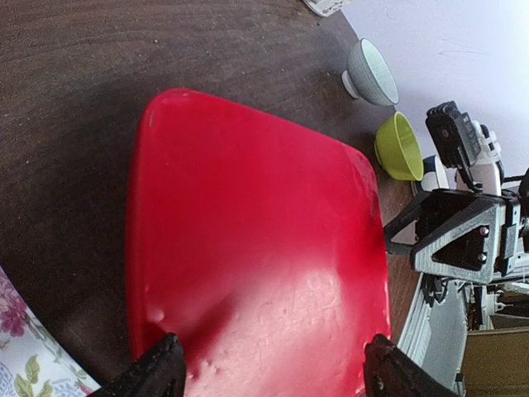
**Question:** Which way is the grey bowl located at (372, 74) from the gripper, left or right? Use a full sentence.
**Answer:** The lateral correction needed for the grey bowl located at (372, 74) is to the right.

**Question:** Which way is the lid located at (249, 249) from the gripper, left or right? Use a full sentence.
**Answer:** The lateral correction needed for the lid located at (249, 249) is to the left.

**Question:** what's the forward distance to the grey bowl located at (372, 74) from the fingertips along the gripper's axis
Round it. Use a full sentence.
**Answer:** The fingertips would draw even with the grey bowl located at (372, 74) after a forward move of 12 in.

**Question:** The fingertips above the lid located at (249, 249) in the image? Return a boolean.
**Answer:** False.

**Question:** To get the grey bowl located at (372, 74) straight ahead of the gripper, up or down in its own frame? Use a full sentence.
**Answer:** For pointing at the grey bowl located at (372, 74), the required vertical shift in the gripper's own frame is up.

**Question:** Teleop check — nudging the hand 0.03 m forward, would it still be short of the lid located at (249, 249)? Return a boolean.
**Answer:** true

